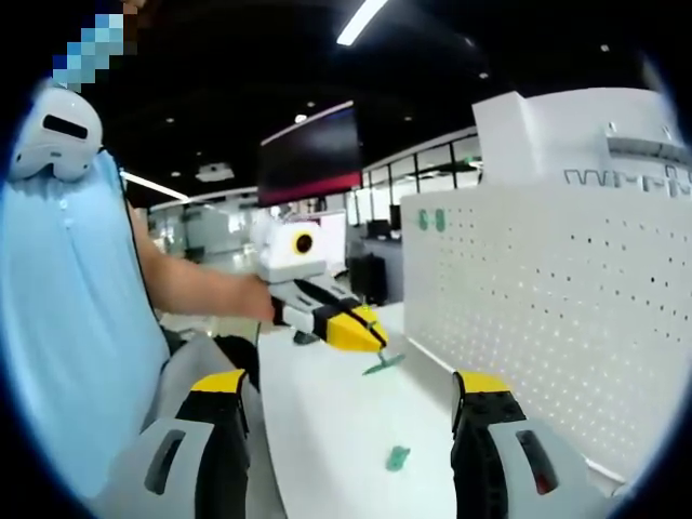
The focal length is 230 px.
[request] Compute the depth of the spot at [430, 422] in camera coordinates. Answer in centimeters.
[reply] Maybe 30.2 centimeters.
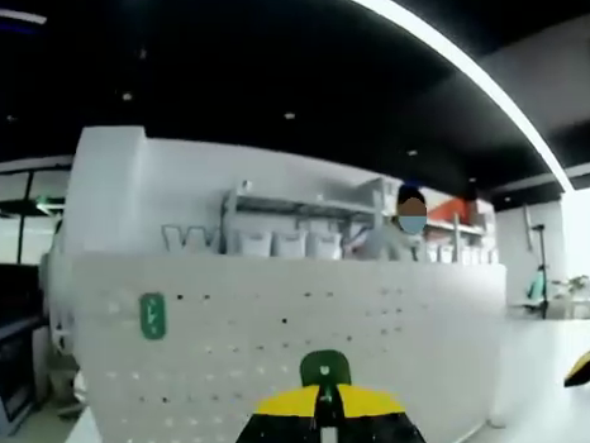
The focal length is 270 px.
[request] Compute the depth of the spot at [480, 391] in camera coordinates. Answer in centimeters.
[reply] Maybe 36.2 centimeters.
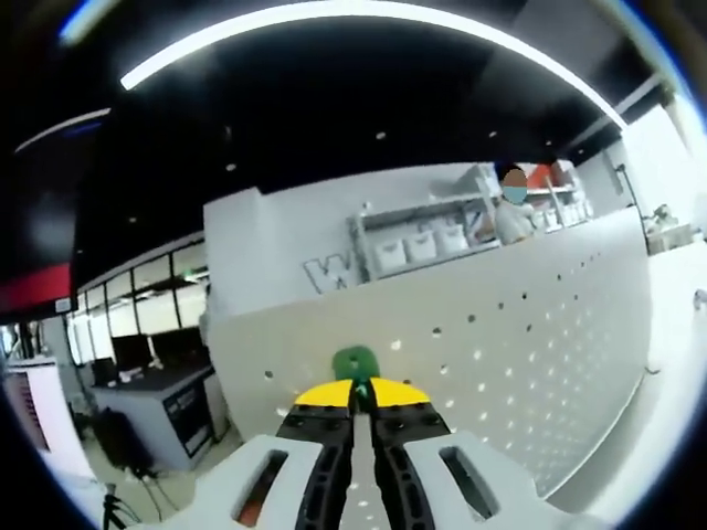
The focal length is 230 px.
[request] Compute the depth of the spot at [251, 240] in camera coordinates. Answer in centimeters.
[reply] Maybe 229.3 centimeters.
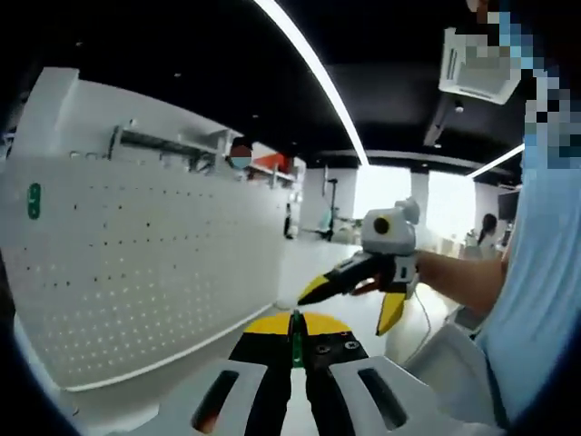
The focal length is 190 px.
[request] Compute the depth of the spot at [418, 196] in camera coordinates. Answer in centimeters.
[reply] Maybe 416.2 centimeters.
